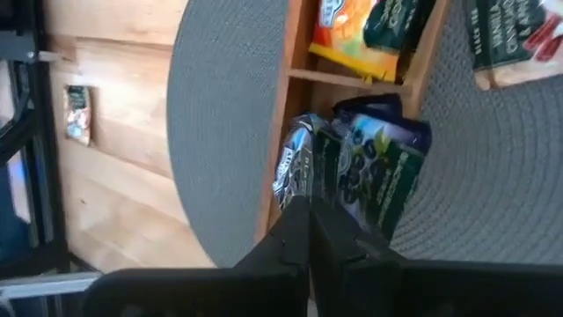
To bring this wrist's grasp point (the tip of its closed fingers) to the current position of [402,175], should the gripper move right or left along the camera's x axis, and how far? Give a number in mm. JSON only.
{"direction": "right", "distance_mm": 43}

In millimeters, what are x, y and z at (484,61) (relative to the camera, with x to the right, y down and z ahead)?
(115, -56, 159)

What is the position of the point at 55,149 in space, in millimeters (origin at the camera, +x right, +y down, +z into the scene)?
(-332, -17, 420)

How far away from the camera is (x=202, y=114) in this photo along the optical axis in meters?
0.269

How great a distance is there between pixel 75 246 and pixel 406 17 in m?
0.552

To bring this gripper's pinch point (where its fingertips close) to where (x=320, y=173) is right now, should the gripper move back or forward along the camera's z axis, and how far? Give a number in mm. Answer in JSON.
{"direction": "forward", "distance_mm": 29}

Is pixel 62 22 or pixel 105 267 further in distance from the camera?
pixel 105 267

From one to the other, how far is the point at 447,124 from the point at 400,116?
0.059 m

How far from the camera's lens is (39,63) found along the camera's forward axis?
37.6 centimetres

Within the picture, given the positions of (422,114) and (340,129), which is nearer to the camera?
(340,129)

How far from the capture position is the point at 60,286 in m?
0.412

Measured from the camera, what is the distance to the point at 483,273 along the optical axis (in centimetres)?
3.5

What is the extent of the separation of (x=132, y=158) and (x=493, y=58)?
34.9cm

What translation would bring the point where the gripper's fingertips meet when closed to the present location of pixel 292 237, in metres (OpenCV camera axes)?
(-0.007, 0.001, -0.038)

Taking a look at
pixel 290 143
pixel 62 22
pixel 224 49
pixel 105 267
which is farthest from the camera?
pixel 105 267

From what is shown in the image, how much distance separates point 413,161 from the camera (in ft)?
0.393

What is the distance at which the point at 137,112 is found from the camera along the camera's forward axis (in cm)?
31.6

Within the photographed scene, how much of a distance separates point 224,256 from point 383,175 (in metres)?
0.212

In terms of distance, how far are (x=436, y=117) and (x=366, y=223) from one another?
0.091m

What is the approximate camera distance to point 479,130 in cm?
16.8

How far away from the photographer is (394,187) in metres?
0.126

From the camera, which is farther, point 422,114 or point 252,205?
point 252,205

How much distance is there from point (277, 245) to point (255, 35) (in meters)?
0.199

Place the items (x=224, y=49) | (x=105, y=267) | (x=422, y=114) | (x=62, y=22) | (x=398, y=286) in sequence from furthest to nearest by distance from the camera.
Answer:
(x=105, y=267) > (x=62, y=22) > (x=224, y=49) > (x=422, y=114) > (x=398, y=286)

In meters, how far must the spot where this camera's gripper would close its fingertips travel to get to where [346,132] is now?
0.061

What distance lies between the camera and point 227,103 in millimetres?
252

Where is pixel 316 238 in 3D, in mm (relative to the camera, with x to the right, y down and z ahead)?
(11, 23, 83)
